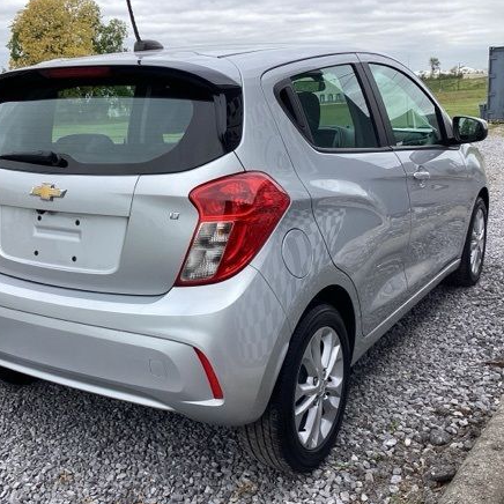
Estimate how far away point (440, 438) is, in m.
2.967
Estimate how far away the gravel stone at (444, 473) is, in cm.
270.5
